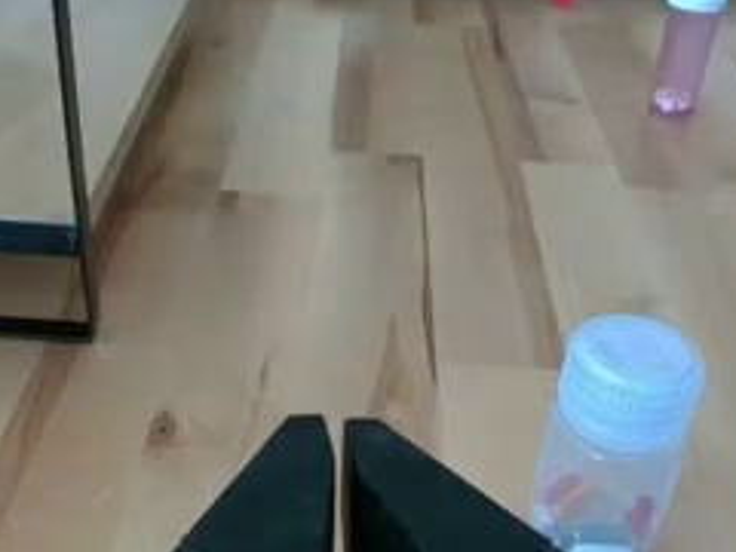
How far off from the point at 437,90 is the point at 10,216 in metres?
0.224

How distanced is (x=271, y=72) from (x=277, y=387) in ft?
0.725

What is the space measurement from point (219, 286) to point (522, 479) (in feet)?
0.387

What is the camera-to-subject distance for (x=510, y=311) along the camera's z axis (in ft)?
1.091

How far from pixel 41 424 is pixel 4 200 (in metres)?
0.084

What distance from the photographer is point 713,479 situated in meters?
0.282

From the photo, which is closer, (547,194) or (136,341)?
(136,341)

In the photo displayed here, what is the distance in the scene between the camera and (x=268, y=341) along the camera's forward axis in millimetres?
310

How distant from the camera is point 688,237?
0.376 meters

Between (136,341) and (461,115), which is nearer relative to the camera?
(136,341)

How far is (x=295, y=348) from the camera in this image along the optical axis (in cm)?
30.9

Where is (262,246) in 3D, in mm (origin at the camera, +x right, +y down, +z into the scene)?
(-38, -10, 350)

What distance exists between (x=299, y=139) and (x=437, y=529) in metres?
0.348

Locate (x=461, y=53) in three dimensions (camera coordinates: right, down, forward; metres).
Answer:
(0.045, -0.111, 0.505)

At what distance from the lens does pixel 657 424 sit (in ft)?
0.799

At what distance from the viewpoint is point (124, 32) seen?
44.7cm

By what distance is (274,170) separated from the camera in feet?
1.294

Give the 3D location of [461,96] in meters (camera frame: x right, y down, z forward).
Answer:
(0.041, -0.082, 0.464)

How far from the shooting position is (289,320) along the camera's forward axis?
0.319m

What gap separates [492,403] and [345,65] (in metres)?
0.237
